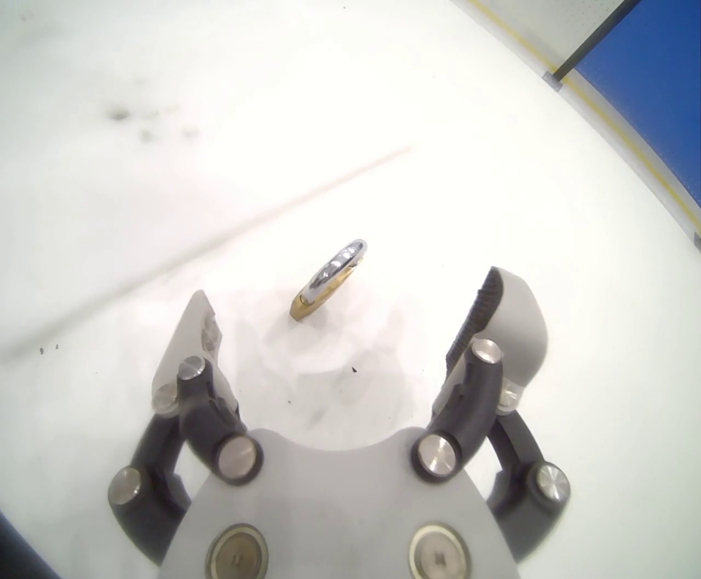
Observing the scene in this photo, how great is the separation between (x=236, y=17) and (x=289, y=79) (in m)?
0.086

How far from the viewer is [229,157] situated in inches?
7.08

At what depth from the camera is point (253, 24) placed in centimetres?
22.3

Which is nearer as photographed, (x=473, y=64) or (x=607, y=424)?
(x=607, y=424)

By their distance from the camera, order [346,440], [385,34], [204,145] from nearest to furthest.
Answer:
[346,440], [204,145], [385,34]

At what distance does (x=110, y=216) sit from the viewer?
0.149 metres

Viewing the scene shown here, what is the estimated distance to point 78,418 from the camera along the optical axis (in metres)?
0.119

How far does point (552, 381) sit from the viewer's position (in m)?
0.192

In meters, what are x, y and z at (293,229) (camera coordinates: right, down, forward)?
(-0.035, -0.030, 0.176)

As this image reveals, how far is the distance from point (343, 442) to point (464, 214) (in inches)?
7.39

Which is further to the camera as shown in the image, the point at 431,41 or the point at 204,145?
the point at 431,41

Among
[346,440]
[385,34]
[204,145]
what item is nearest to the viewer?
[346,440]

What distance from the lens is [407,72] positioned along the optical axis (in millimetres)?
251

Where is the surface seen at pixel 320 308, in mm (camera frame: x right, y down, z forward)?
(-16, 22, 166)

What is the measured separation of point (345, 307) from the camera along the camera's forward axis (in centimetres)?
17.0

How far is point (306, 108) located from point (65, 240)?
0.605ft

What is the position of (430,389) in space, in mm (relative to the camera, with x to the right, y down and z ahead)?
(55, 75, 168)

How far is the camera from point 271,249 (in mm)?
169

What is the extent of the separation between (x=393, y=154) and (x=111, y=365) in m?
0.233

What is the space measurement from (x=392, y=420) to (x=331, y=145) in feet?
0.650

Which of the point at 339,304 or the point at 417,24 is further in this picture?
the point at 417,24

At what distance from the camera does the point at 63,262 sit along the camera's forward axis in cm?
13.6

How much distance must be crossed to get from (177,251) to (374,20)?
303mm
